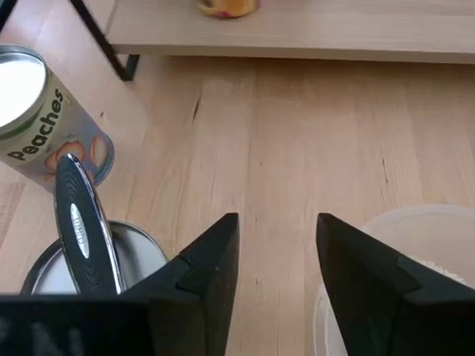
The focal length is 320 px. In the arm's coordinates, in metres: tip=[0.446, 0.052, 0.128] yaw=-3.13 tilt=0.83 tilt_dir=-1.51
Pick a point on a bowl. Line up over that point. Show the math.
Bowl: at (450, 258)
Going straight down, the gripper lands at: (279, 288)
Gap right in the image ≈ 0.117 m
Gap up in the image ≈ 0.016 m
Image right, in the arm's axes = (cos(yaw), sin(yaw)) = (cos(-3.13), sin(-3.13)) = (-1.000, -0.012)
Image up, in the arm's axes = (-sin(yaw), cos(yaw)) = (0.012, -1.000)
Move = gap right * image right + gap up * image up = 0.117 * (-1.000, -0.012) + 0.016 * (0.012, -1.000) = (-0.117, -0.017) m
Target = tip + move = (0.446, 0.052) + (-0.117, -0.017) = (0.329, 0.035) m
Length of the move = sqrt((-0.117)^2 + (-0.017)^2) = 0.118 m
Lined up already (within 0.02 m)? 0.118 >= 0.02, so no
